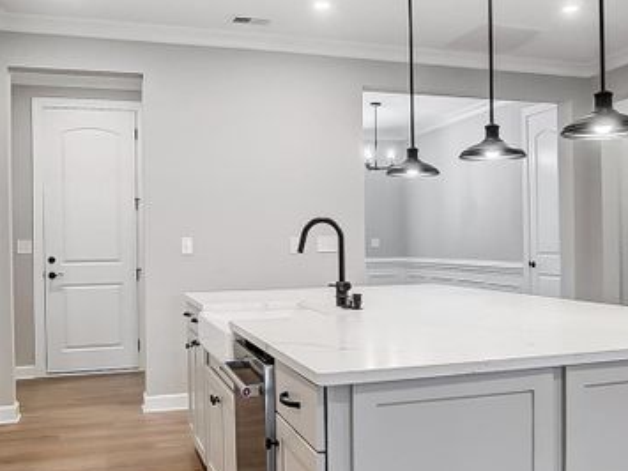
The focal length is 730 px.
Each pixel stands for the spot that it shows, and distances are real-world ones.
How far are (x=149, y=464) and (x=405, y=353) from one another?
8.79ft

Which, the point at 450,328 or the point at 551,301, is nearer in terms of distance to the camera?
the point at 450,328

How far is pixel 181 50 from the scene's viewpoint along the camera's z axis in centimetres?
530

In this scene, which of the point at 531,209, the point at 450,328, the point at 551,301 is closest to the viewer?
the point at 450,328

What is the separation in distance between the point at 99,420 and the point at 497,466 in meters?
3.89

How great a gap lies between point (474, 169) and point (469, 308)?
6021 millimetres

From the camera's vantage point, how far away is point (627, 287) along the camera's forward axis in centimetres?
636

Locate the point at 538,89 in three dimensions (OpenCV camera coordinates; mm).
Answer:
(1972, -1268, 6117)

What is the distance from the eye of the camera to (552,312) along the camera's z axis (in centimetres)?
272

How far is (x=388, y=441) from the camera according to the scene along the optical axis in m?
1.70

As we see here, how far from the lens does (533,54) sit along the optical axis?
5.86 m

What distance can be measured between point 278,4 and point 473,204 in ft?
15.6

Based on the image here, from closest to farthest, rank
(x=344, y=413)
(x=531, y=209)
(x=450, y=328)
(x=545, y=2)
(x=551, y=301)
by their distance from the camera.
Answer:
(x=344, y=413), (x=450, y=328), (x=551, y=301), (x=545, y=2), (x=531, y=209)

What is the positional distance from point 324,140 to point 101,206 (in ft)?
7.71

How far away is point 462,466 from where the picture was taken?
5.71ft

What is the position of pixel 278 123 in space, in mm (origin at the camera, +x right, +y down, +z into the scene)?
(-229, -829, 5441)

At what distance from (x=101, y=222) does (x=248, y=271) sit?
1987mm

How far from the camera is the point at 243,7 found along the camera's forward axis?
15.6ft

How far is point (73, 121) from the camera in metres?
6.69

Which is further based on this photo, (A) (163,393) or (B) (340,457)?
(A) (163,393)

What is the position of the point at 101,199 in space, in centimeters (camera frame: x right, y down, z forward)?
(-183, -32, 675)

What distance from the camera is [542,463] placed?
1789 millimetres
